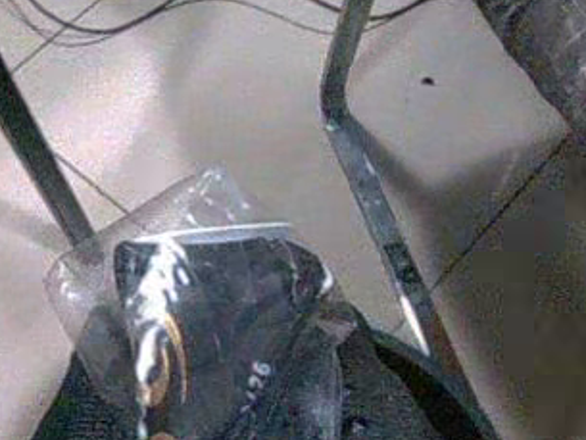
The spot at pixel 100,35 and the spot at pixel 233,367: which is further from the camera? spot at pixel 100,35
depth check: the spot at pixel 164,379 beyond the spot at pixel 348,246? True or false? False
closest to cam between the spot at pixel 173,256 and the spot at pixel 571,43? spot at pixel 173,256
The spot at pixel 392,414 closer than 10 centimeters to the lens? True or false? True
